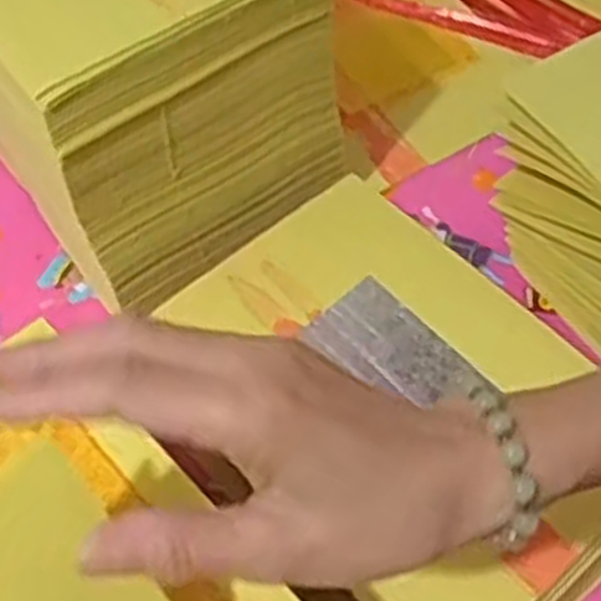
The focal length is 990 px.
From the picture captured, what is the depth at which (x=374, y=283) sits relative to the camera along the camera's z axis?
0.513 m

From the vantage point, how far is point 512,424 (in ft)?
1.054

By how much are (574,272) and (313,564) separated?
0.934 ft

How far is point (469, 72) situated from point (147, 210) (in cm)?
26.9

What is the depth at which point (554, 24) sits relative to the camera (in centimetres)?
67.2

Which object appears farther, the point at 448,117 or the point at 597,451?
the point at 448,117

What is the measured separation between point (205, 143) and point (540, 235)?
0.189m

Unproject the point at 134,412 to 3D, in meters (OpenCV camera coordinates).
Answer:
(-0.048, 0.032, 0.294)

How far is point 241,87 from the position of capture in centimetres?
49.8

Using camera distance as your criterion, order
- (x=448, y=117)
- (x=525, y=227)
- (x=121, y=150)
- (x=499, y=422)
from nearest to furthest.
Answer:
1. (x=499, y=422)
2. (x=121, y=150)
3. (x=525, y=227)
4. (x=448, y=117)

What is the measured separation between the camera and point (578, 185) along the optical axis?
487mm

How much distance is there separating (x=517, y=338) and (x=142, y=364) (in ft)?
0.811

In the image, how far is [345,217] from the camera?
0.538 meters

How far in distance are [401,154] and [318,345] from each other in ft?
0.631

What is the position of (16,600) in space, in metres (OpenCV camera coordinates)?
(-0.083, 0.087, 0.308)

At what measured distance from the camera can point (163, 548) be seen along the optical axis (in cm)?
29.6

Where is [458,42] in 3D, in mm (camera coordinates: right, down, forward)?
(113, -184, 687)

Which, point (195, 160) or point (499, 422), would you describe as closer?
point (499, 422)

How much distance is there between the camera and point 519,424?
1.073 ft

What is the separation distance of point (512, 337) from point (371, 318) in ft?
0.233

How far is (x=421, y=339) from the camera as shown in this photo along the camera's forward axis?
1.632ft

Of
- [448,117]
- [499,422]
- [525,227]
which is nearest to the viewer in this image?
[499,422]
